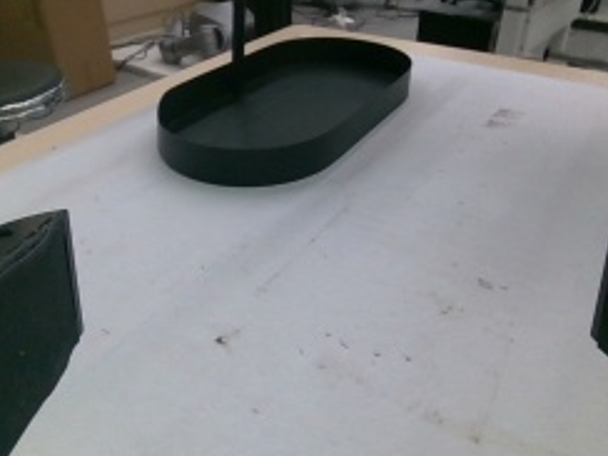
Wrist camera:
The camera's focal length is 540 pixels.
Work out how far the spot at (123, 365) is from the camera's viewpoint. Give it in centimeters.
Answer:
24.9 cm.
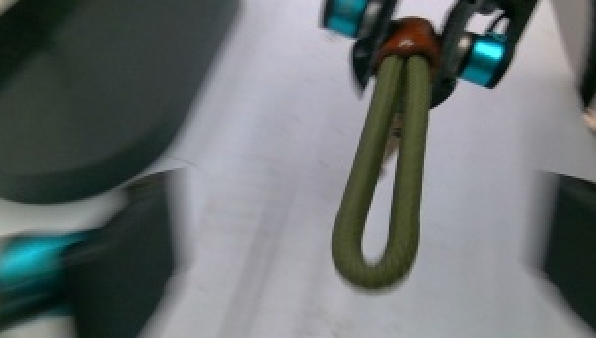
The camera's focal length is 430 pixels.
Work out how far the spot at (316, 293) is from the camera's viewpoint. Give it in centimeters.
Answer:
23.5 cm.
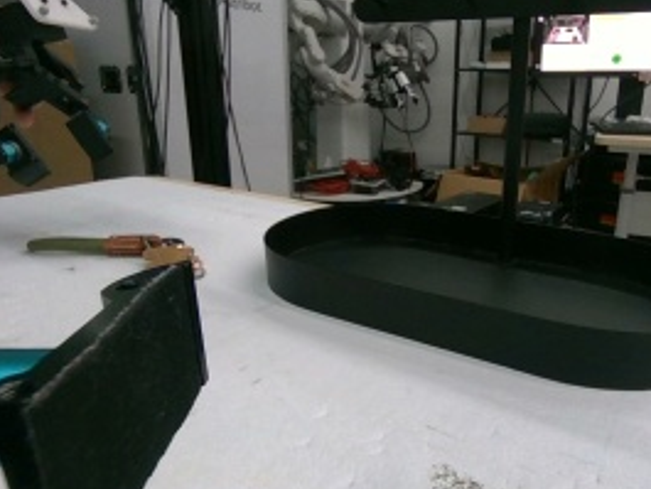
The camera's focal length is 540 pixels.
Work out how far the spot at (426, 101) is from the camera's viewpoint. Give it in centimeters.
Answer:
331.9 cm.
